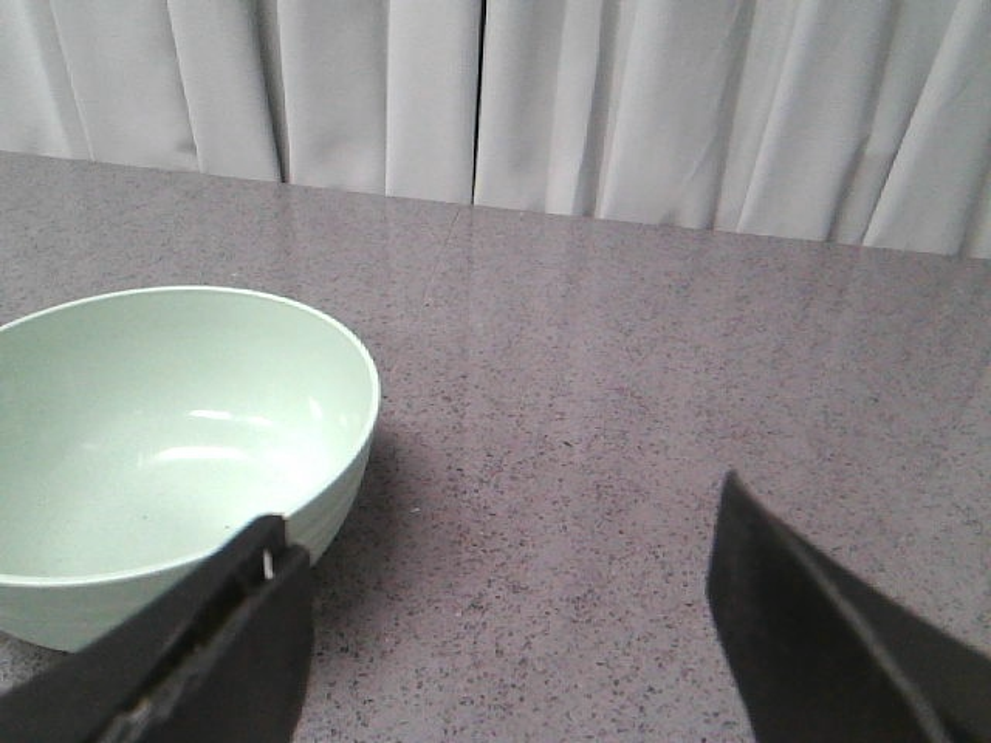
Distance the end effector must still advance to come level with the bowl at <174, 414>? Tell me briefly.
28.3 cm forward.
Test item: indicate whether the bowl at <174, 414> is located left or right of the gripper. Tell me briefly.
I'm going with left.
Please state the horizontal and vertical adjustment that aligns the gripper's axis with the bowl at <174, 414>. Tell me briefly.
Shift 17.9 cm left and 10.8 cm down.
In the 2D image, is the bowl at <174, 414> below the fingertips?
No.
